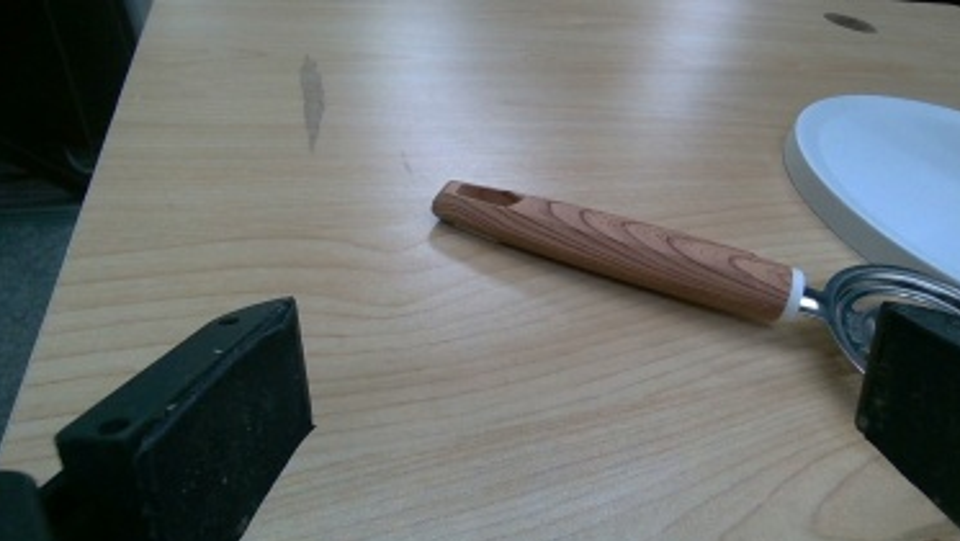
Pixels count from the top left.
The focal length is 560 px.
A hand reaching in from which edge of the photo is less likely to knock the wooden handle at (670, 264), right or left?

Left.

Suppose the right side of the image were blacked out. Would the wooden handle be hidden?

Yes.

